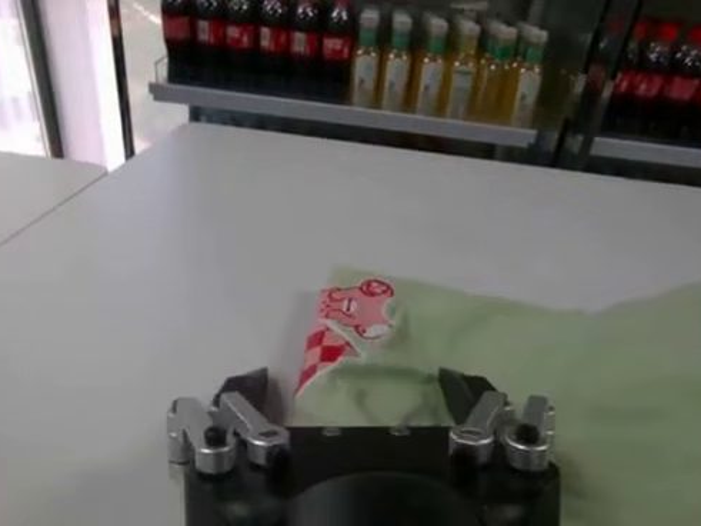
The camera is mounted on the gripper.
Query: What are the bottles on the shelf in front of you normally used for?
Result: Holding drinks
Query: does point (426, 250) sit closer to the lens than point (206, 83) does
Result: yes
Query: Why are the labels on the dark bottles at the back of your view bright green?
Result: The labels on the dark bottles are red, not green.
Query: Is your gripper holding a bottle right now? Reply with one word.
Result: No
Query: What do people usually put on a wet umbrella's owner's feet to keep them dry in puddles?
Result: Rain boots
